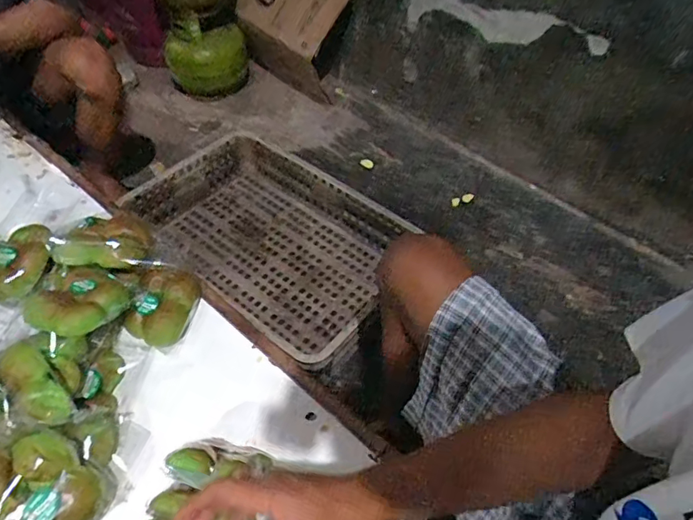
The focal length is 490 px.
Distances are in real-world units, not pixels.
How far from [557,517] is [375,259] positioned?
73.9cm

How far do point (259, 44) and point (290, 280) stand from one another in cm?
78.6

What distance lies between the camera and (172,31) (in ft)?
4.447

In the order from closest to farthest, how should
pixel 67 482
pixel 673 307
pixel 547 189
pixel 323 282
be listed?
1. pixel 673 307
2. pixel 67 482
3. pixel 323 282
4. pixel 547 189

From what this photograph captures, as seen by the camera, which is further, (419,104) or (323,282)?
(419,104)

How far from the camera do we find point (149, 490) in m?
0.603

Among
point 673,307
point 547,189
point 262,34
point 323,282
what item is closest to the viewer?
point 673,307

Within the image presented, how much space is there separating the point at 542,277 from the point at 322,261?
515 mm

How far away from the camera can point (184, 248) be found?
1.116 metres

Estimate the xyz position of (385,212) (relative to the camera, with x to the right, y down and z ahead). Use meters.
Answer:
(0.085, -0.105, 1.082)

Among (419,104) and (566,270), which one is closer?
(566,270)

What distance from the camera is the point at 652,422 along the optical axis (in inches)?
14.40

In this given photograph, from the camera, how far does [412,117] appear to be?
1.384 meters

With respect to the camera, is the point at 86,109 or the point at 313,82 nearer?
the point at 86,109

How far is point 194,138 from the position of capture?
134.7cm

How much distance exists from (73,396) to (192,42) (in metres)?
1.083

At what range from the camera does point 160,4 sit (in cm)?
130.1

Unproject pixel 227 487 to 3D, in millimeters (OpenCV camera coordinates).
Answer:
(-94, 178, 386)

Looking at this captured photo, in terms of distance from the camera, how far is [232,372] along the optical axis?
0.701 m

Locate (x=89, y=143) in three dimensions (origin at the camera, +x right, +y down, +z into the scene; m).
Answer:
(-0.627, -0.284, 1.200)

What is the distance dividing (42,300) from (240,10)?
3.404ft

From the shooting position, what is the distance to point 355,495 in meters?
0.386

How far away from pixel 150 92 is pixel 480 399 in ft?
4.743
